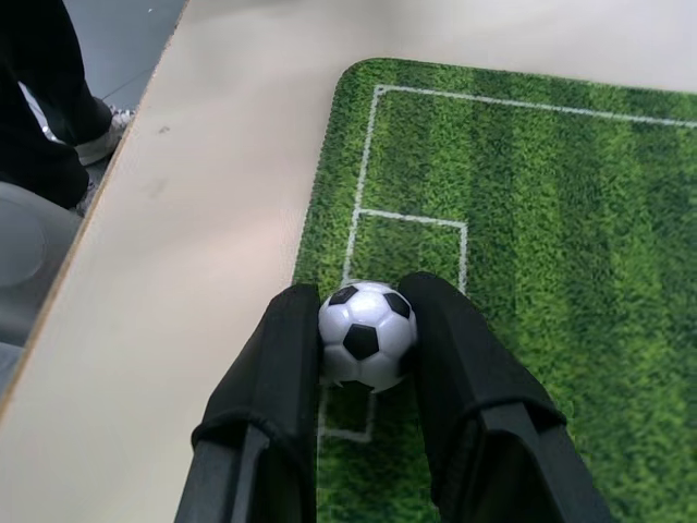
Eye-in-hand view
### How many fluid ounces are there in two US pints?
Two US pints make 32 US fluid ounces.

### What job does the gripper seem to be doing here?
It seems to be picking up or placing a toy soccer ball on a mat printed like a pitch.

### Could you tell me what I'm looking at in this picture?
A gripper with two black fingers holds a small black-and-white soccer ball over a green mat printed like a football pitch, on a pale tabletop with someone's dark-clothed legs and shoes visible beyond the edge.

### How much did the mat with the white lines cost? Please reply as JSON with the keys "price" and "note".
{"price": null, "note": "The photo doesn't show what the mat cost, so I can't tell."}

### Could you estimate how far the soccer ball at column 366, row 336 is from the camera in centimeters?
Roughly 8.0 cm

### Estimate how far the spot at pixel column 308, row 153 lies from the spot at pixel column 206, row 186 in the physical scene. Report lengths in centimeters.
Roughly 3.3 cm

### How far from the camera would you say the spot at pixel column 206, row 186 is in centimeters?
Roughly 12.9 cm

